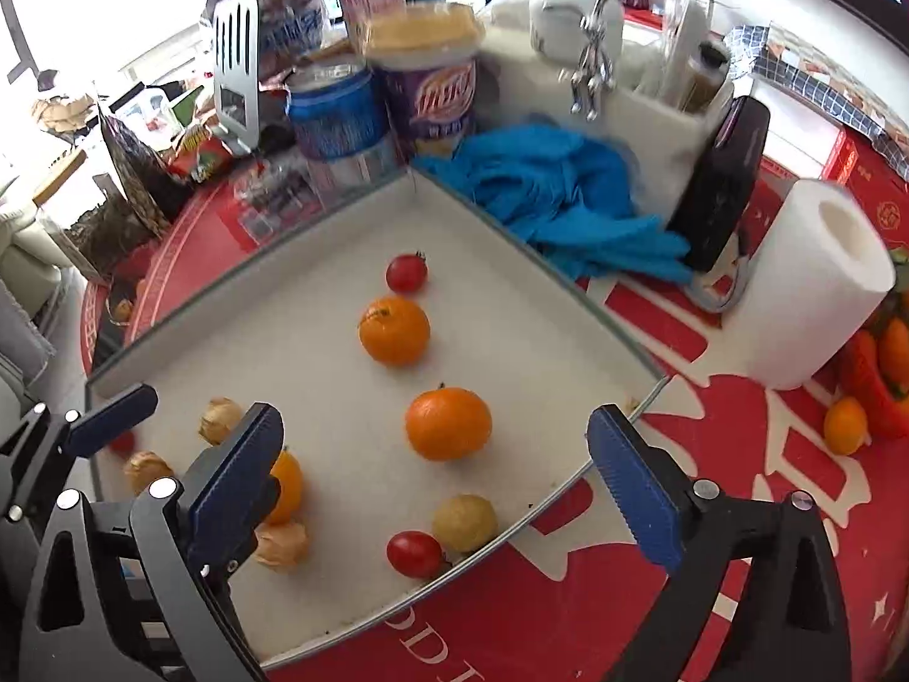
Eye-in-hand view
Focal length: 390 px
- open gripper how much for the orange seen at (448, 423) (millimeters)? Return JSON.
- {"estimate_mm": 36}
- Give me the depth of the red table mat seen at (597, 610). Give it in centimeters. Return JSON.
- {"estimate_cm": 12}
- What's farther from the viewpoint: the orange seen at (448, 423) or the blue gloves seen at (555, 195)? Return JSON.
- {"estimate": "blue gloves"}
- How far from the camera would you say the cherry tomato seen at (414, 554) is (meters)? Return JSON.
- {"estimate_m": 0.13}
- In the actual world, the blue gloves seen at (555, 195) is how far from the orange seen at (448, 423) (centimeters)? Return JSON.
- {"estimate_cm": 15}
